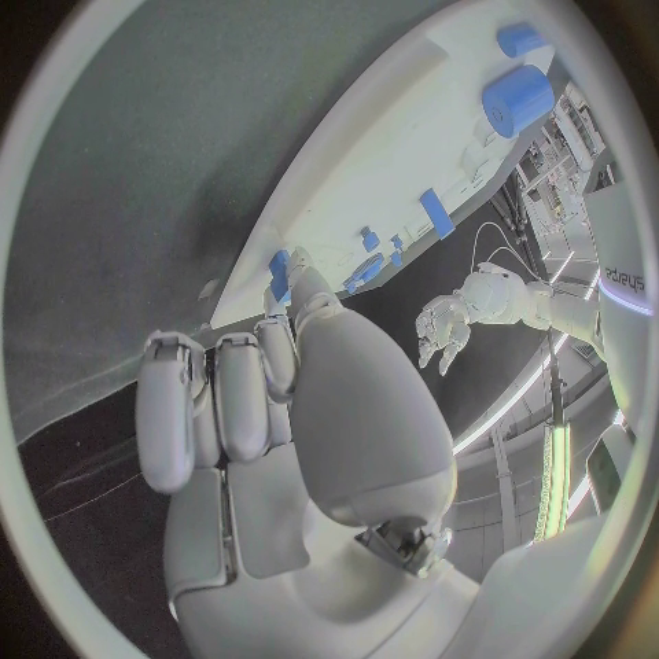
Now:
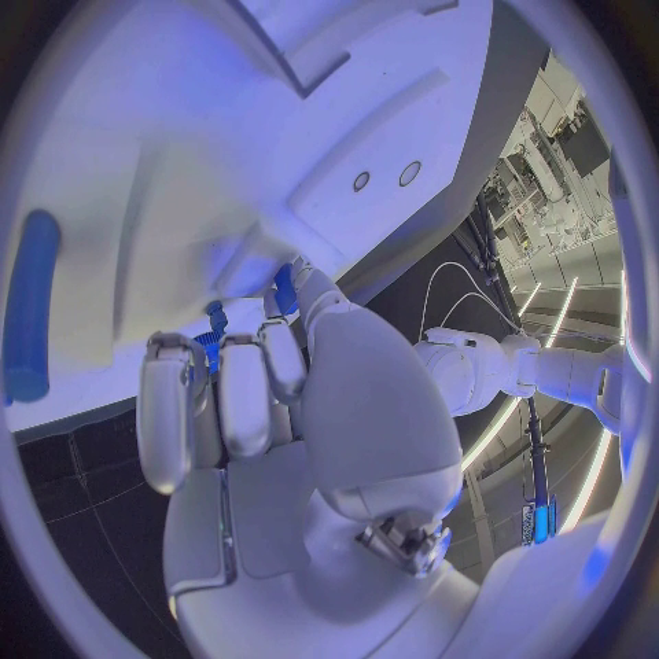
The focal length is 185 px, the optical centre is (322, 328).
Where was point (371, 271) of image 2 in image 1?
hidden
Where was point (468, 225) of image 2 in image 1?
[502, 193]
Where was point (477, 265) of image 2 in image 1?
[509, 227]
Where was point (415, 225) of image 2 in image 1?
[469, 200]
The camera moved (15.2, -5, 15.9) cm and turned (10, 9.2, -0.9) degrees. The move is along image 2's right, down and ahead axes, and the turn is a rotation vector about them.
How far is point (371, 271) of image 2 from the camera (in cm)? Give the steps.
Same point in image 1: hidden, so can't triangulate
Estimated depth ≈ 32.4 cm
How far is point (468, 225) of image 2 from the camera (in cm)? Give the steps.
Same point in image 1: (502, 193)
Lens distortion: too large to triangulate
Estimated depth ≈ 53.5 cm
